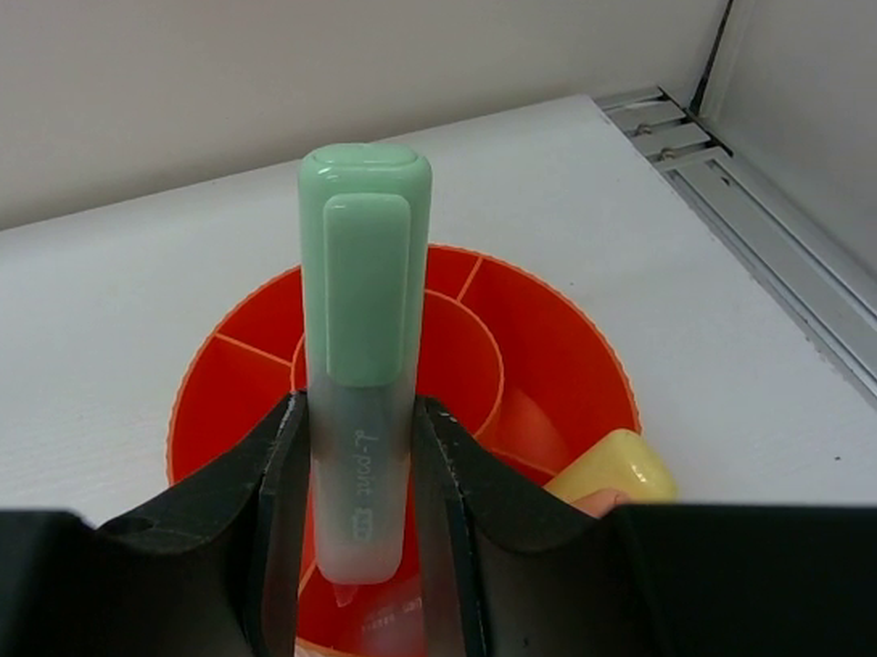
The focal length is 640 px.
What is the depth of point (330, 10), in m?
0.37
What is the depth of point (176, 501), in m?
0.08
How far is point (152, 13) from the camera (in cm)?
34.3
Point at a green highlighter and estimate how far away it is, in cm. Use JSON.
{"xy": [366, 194], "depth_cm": 11.2}
